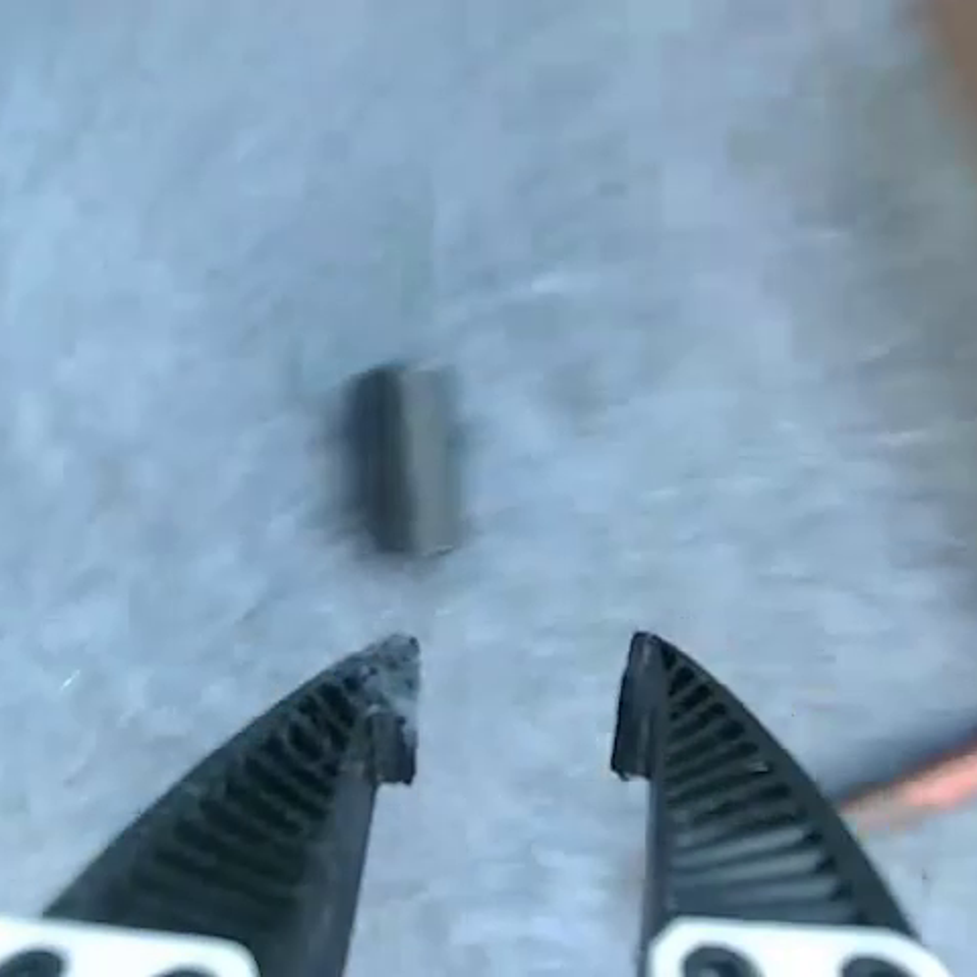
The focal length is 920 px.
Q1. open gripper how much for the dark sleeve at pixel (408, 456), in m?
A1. 0.022

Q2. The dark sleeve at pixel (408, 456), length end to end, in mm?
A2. 35

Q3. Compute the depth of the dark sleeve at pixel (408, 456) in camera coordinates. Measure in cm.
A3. 16.0

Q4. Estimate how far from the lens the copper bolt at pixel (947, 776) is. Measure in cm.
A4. 17.0

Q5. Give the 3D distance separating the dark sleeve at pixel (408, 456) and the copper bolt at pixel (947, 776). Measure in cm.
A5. 11.5

